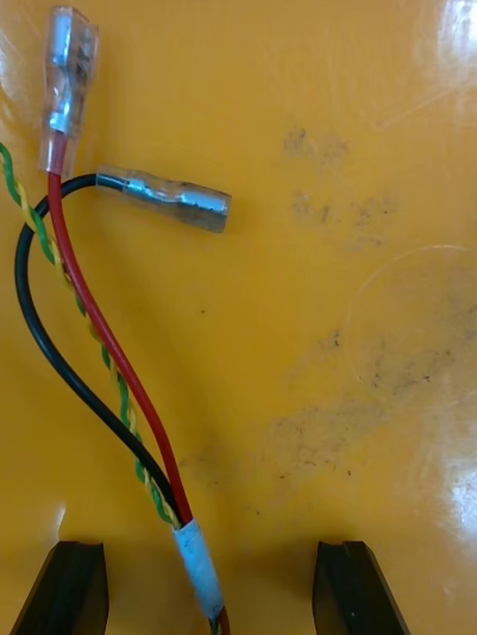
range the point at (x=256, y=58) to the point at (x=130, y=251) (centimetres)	4
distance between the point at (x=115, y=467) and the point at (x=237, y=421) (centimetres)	3
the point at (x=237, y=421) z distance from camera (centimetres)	9
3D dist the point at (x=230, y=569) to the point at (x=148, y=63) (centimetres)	10
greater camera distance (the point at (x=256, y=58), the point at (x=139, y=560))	point at (x=139, y=560)
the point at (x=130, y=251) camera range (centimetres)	8
